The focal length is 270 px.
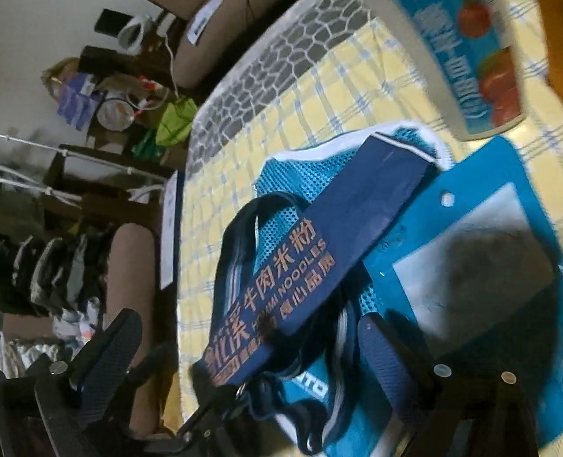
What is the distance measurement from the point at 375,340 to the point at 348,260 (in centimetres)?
4.2

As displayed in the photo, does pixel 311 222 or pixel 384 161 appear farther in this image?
pixel 311 222

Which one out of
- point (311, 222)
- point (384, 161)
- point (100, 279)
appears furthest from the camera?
point (100, 279)

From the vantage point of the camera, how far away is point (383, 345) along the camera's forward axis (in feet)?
0.29

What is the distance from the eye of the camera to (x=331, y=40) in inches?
9.32

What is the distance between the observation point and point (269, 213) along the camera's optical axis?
212 millimetres

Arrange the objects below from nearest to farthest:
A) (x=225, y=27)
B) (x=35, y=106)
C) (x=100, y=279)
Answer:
(x=225, y=27) < (x=100, y=279) < (x=35, y=106)

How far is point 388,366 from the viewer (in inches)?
3.27

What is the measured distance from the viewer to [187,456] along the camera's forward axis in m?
0.13

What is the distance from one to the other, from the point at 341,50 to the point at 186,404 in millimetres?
453

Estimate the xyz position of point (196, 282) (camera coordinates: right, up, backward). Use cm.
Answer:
(-10.7, -6.9, -32.8)

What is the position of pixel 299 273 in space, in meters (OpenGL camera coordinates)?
(0.010, -0.025, -0.149)

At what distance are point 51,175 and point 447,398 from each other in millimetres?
1349

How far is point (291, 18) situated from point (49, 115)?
1.81 meters

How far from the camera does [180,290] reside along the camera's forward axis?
361 millimetres

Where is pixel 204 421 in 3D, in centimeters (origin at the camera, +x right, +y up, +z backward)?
(-5.0, -13.6, -15.0)

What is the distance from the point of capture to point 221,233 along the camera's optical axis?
30.9 cm

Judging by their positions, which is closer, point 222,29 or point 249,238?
point 249,238

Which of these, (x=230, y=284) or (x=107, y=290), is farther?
(x=107, y=290)

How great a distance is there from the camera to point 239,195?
0.30 meters

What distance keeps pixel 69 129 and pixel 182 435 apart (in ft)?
6.27

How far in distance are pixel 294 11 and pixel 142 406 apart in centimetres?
97.2

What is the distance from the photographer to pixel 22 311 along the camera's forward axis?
721 millimetres
